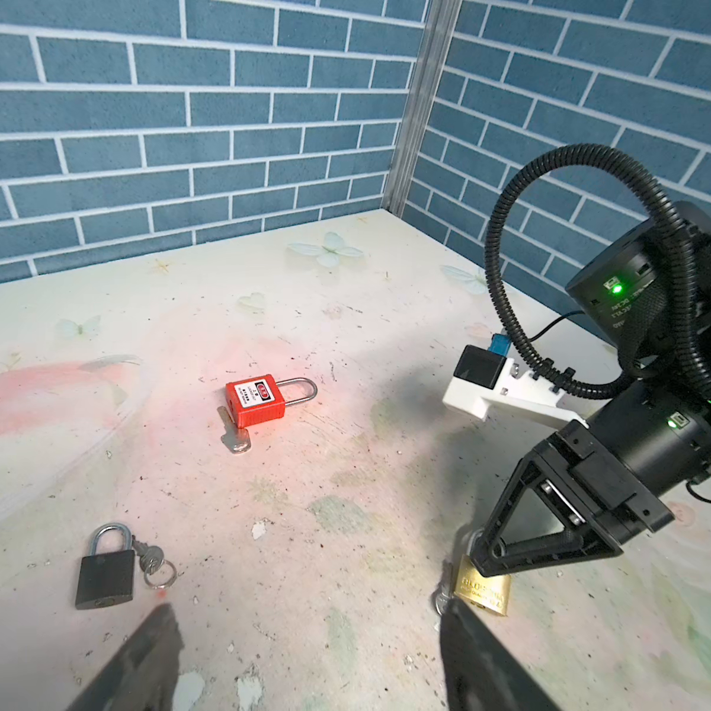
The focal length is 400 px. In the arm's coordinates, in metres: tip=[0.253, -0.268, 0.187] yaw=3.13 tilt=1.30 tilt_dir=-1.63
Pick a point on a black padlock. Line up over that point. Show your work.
Black padlock: at (103, 572)
Going straight down, the gripper lands: below the picture
Offset right in the picture ~ -0.099 m
Offset up in the picture ~ 0.080 m
Picture right, in the arm's axes = (cos(yaw), sin(yaw)) = (cos(3.13), sin(3.13)) = (-1.000, 0.012)
Picture up, in the arm's axes = (-sin(yaw), cos(yaw)) = (-0.012, -1.000)
Move = offset right * picture right + offset up * picture up = -0.099 * (-1.000, 0.012) + 0.080 * (-0.012, -1.000) = (0.098, -0.081) m
Goal = tip + move = (0.253, -0.268) + (0.098, -0.081) = (0.351, -0.349) m
Length of the move = sqrt(0.098**2 + (-0.081)**2) = 0.127 m
Lined up to begin with (within 0.02 m)? 0.127 >= 0.02, so no
